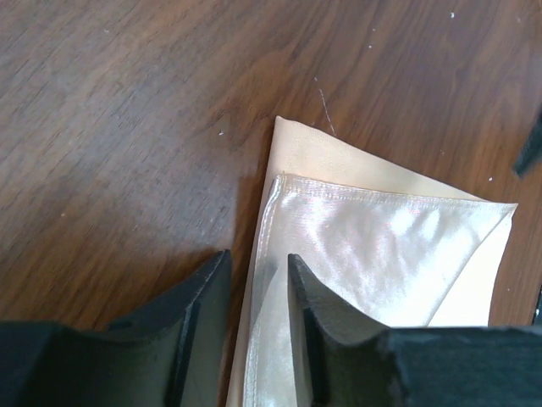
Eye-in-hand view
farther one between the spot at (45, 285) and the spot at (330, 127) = the spot at (330, 127)
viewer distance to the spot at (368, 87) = 204 millimeters
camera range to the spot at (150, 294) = 135 millimeters
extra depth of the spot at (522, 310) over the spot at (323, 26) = 148 millimeters
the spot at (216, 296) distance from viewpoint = 105 millimeters
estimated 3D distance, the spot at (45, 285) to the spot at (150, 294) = 37 millimeters
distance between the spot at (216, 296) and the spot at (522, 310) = 360 millimeters
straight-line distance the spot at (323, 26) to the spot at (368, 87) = 46 millimeters
